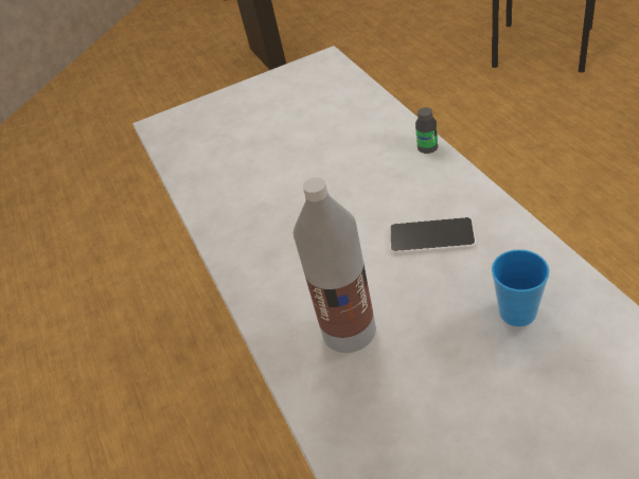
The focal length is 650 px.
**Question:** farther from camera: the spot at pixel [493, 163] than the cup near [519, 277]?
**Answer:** Yes.

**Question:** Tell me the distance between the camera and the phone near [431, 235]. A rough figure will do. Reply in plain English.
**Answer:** Seen from the camera, the phone near [431, 235] lies at a depth of 1.16 metres.

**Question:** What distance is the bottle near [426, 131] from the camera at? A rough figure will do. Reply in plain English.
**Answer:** From the viewpoint of this photo, the bottle near [426, 131] is 1.30 metres away.

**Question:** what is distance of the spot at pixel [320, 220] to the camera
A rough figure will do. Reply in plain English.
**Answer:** Along the camera's viewing axis, the spot at pixel [320, 220] is 0.85 metres out.

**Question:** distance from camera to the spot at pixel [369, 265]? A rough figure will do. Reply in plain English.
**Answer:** The camera sees the spot at pixel [369, 265] at a depth of 1.15 metres.

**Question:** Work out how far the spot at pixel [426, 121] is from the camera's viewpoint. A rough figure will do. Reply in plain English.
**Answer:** The depth of the spot at pixel [426, 121] is 1.29 metres.

